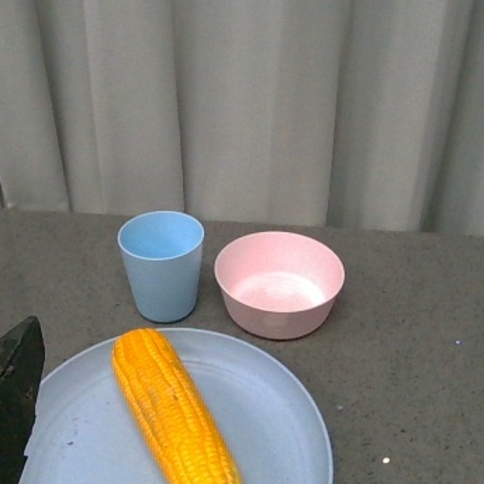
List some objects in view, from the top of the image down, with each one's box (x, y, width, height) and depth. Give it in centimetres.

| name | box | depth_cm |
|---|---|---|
| blue cup | [118, 211, 86, 111] | 54.8 |
| pink bowl | [214, 231, 131, 108] | 56.4 |

